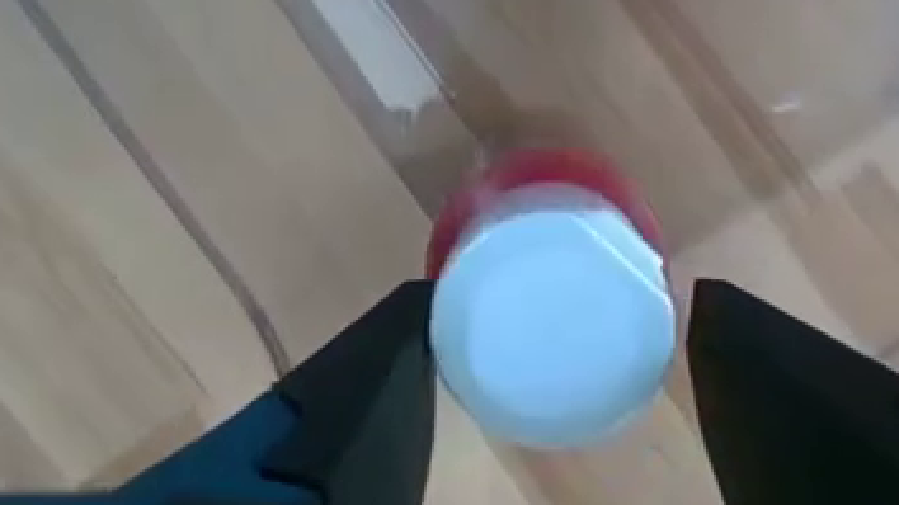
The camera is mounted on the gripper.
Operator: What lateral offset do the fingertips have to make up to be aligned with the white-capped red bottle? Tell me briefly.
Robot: 0.4 cm to the left.
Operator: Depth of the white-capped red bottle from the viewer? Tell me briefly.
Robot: Roughly 8.8 cm.
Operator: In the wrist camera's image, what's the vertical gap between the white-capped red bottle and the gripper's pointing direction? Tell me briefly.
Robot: Go 1.1 cm up.
